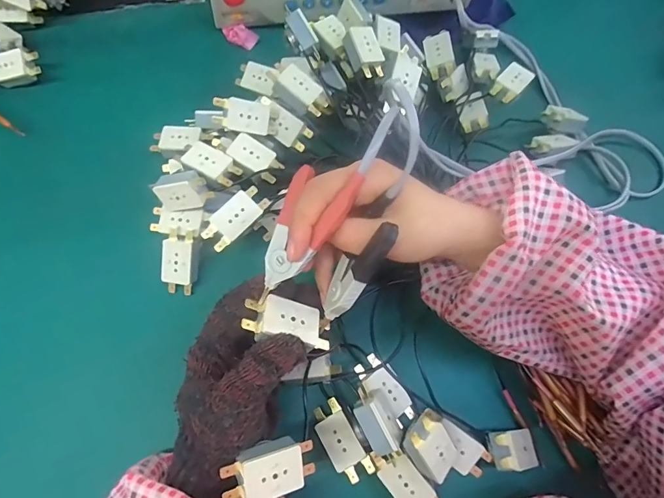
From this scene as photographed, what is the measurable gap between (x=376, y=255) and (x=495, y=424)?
22.3 cm

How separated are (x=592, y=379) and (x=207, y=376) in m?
0.271

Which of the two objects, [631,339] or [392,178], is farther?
[631,339]

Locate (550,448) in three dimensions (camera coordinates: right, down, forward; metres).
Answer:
(0.178, 0.164, 0.344)

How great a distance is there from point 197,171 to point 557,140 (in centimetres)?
35.5

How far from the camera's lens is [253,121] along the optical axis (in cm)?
36.0

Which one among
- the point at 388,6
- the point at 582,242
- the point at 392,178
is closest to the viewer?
the point at 392,178

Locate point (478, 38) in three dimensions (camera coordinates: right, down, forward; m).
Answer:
(0.160, -0.233, 0.460)

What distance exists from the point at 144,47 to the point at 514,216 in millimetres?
443

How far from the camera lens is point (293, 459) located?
0.252 metres

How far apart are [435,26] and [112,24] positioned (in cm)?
37.9

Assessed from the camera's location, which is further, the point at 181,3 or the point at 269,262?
the point at 181,3

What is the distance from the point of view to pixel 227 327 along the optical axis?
0.862ft

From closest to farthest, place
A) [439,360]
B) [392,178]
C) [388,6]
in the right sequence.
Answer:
[392,178], [439,360], [388,6]

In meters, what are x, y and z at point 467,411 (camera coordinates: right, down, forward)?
(0.119, 0.144, 0.367)

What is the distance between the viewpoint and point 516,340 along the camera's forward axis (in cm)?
30.3

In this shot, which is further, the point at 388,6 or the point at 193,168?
the point at 388,6

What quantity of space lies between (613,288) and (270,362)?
245mm

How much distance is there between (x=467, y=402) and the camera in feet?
1.210

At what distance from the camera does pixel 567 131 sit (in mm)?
444

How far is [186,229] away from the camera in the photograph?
352 mm

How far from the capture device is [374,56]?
0.393 meters

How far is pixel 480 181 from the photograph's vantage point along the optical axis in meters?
0.306
